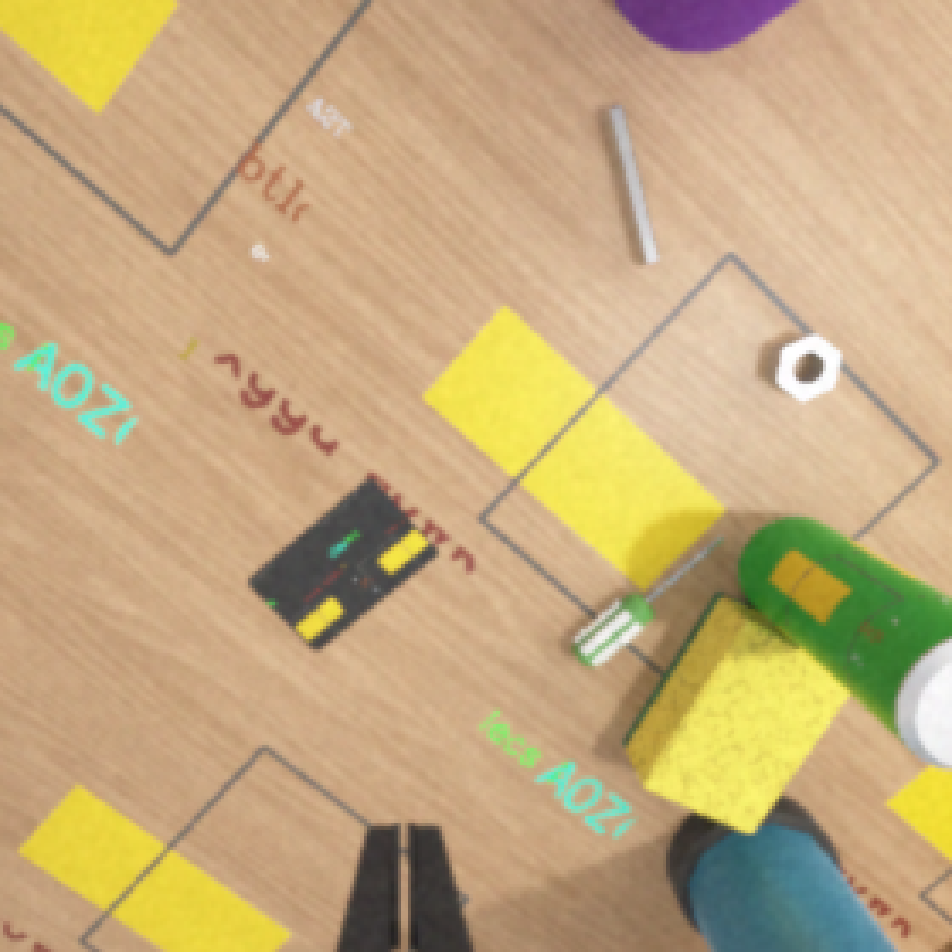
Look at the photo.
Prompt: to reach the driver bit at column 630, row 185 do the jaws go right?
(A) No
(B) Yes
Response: (B) Yes

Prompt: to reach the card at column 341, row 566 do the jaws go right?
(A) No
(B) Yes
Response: (A) No

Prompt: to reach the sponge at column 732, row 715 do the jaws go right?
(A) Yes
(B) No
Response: (A) Yes

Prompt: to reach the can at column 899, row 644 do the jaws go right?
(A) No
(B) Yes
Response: (B) Yes

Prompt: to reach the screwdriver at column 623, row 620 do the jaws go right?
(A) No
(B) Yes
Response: (B) Yes

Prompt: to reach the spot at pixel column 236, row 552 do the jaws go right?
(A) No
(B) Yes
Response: (A) No

